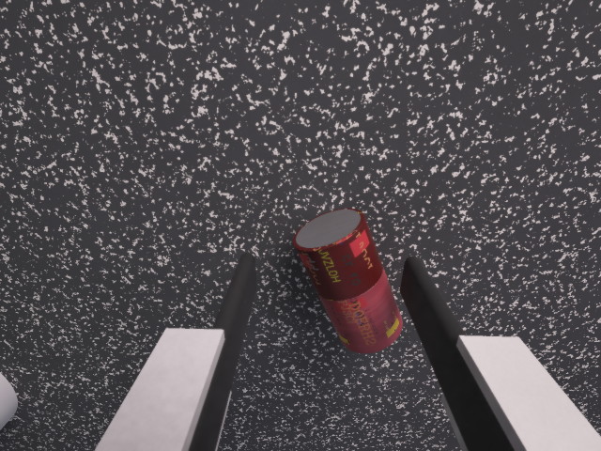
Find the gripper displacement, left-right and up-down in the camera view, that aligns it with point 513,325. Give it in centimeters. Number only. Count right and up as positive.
[10.7, -4.7]
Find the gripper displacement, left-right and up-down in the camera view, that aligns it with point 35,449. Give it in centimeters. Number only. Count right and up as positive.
[-22.5, -18.8]
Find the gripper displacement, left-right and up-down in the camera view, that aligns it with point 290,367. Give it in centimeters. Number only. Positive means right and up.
[-2.0, -8.6]
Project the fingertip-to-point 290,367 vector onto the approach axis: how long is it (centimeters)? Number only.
2.3
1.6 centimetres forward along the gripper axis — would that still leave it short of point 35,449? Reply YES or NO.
YES
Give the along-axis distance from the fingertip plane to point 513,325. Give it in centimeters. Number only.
2.1
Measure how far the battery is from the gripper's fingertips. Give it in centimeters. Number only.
1.6
